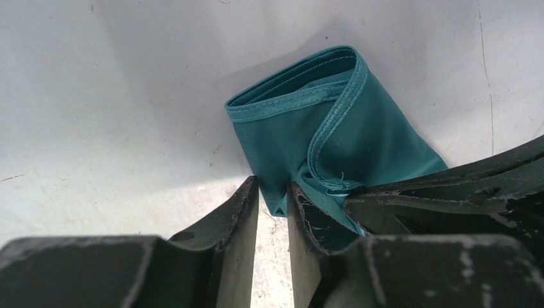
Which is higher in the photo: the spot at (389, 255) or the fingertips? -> the fingertips
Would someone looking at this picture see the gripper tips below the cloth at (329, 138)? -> yes
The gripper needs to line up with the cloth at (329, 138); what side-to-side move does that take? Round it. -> right: 0.03 m
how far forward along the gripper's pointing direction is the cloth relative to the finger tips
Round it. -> 0.01 m
